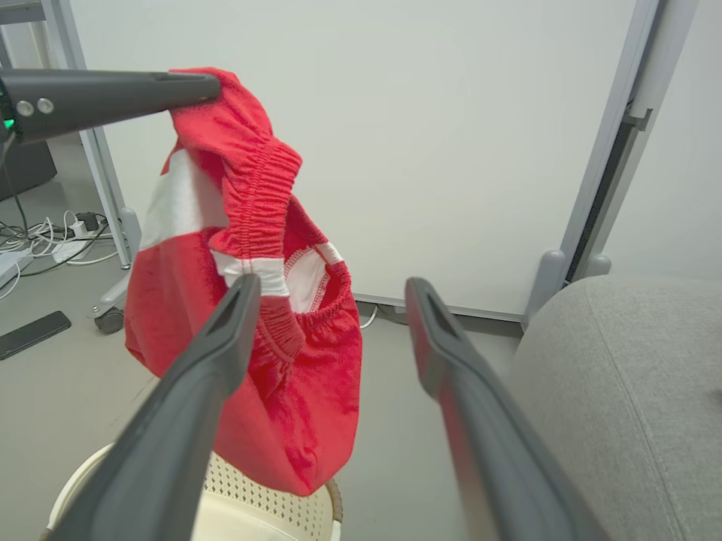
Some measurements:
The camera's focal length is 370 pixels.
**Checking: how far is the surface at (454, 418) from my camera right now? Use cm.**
7.4 cm

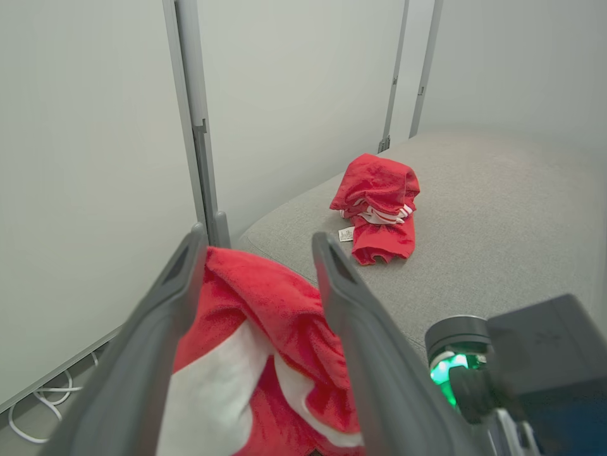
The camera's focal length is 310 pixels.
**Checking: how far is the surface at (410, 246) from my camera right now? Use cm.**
49.9 cm

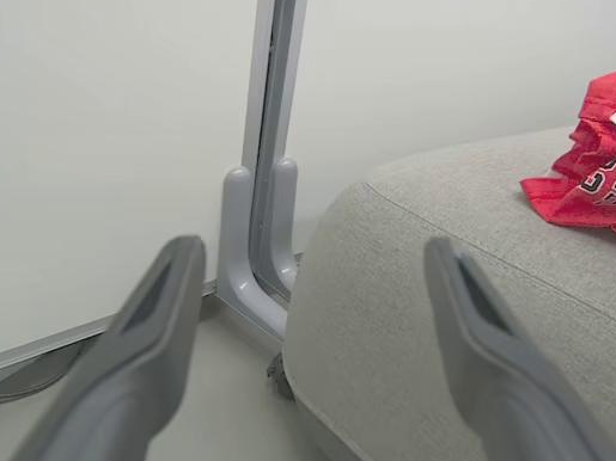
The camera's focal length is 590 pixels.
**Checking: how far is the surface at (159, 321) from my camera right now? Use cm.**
8.7 cm

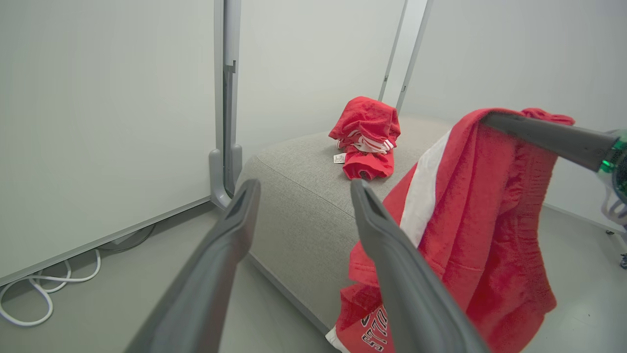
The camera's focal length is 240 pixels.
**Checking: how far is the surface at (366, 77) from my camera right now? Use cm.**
128.0 cm

